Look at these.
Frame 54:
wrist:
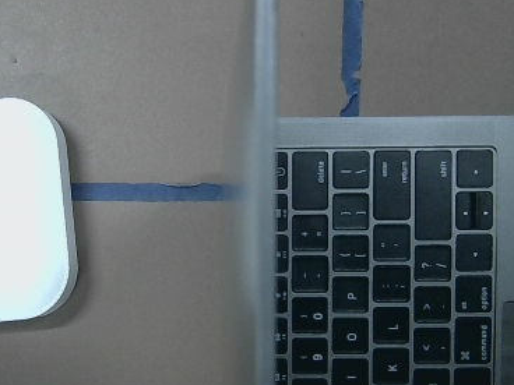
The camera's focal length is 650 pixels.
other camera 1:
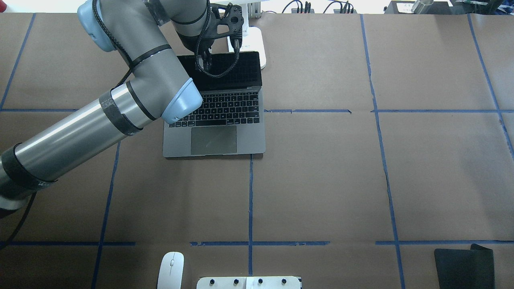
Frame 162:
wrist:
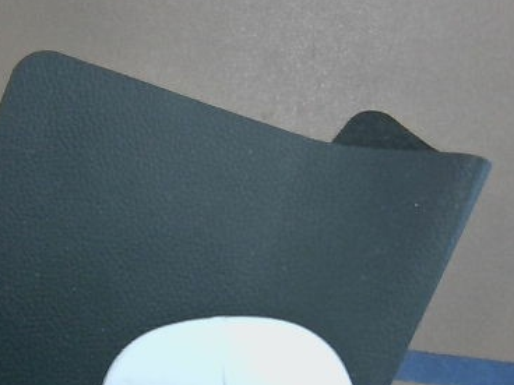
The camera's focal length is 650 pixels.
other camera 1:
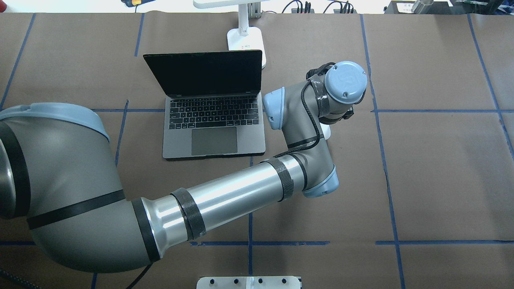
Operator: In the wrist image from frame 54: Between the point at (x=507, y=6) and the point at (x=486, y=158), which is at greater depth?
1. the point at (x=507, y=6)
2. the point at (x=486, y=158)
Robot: 1
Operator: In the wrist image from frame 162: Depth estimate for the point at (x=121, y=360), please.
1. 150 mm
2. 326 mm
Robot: 1
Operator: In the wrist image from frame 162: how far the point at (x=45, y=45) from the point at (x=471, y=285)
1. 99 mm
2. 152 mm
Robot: 2
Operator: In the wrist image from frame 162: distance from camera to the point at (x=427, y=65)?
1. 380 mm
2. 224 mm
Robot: 2
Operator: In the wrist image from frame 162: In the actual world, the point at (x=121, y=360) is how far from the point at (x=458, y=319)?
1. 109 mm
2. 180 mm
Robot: 1
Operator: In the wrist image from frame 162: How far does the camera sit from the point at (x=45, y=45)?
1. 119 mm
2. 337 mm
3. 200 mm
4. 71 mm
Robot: 3
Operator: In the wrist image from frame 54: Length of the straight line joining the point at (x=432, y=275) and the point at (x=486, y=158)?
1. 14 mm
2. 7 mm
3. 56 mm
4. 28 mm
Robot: 3
